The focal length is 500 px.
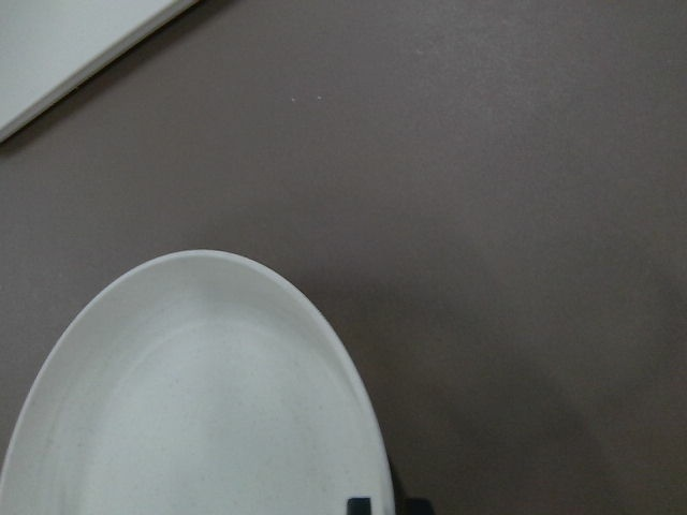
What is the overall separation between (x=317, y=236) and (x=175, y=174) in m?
0.097

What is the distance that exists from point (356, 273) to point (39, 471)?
0.565 ft

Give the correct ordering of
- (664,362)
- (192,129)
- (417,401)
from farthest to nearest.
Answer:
(192,129)
(417,401)
(664,362)

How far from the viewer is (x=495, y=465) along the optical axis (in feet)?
0.583

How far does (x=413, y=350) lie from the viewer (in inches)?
7.82

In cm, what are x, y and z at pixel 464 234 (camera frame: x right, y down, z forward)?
(4.9, -0.9, 20.4)

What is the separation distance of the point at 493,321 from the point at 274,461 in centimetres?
10.2

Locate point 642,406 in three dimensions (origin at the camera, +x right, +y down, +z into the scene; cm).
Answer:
(10.0, 5.1, 16.7)

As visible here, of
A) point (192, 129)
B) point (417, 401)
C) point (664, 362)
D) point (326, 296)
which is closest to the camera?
point (664, 362)

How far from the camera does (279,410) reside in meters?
0.200

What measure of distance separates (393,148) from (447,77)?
0.040 m

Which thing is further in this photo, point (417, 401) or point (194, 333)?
point (194, 333)

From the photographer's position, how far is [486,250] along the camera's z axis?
19.9 centimetres

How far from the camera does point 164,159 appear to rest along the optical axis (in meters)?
0.276

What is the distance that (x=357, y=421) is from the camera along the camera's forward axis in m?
0.181

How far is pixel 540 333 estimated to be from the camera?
184 mm

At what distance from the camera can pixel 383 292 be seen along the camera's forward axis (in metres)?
0.210

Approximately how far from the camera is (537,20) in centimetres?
21.5

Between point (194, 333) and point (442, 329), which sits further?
point (194, 333)

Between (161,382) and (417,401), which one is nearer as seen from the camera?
(417,401)

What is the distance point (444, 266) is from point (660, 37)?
12.4 centimetres

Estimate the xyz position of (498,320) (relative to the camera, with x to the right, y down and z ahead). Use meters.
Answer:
(0.059, 0.025, 0.190)

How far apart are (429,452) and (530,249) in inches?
3.40
